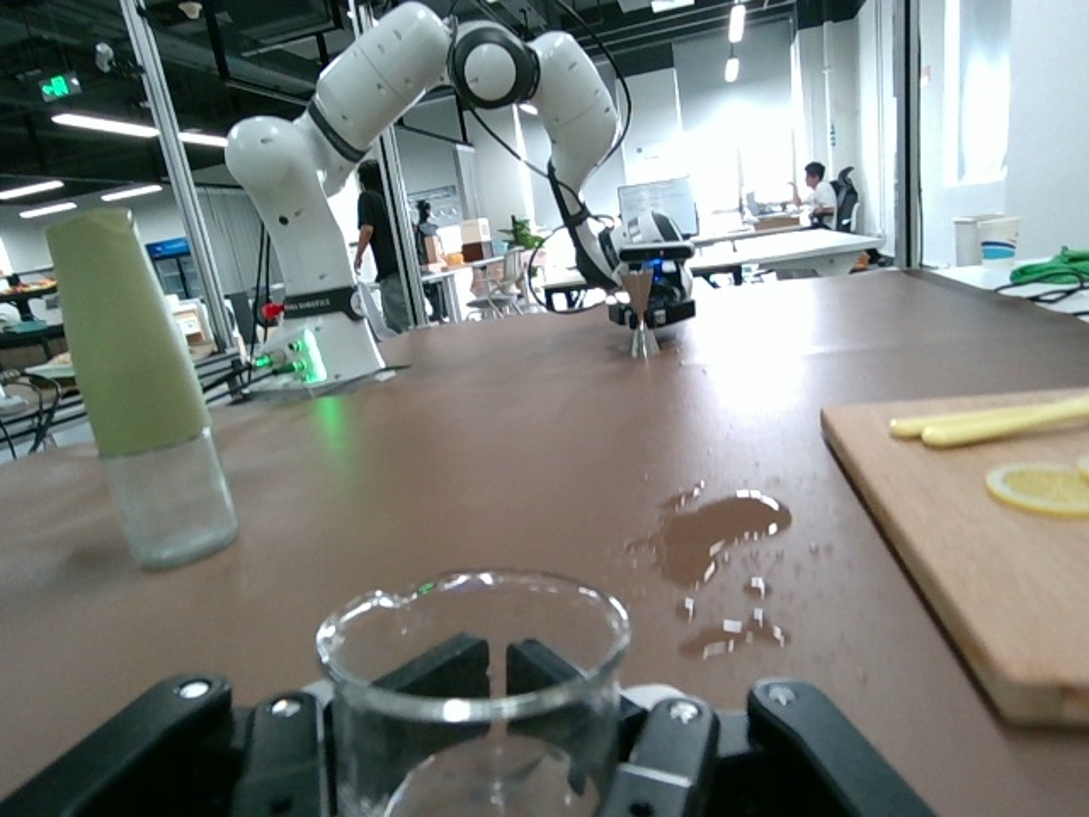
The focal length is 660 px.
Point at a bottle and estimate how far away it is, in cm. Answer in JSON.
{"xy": [138, 382], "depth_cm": 42.5}
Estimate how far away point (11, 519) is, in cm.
60.5
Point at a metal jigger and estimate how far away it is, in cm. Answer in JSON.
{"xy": [637, 281], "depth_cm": 92.1}
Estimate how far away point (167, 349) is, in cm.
43.8
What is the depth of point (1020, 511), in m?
0.320
